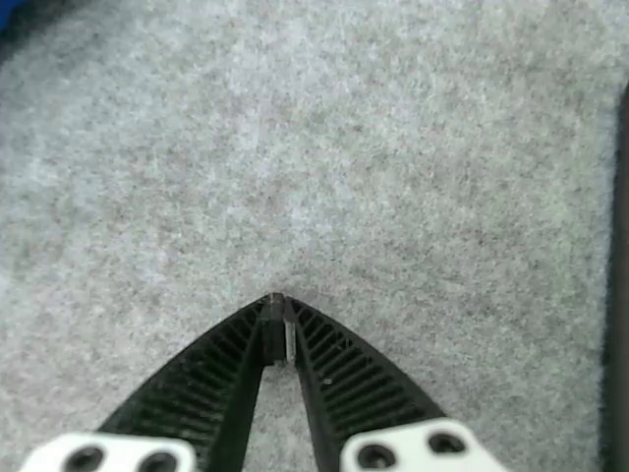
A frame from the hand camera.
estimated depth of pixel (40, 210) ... 12 cm
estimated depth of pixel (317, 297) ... 13 cm
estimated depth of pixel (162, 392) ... 9 cm
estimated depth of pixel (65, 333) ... 12 cm
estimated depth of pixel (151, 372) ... 13 cm
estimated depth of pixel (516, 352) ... 13 cm
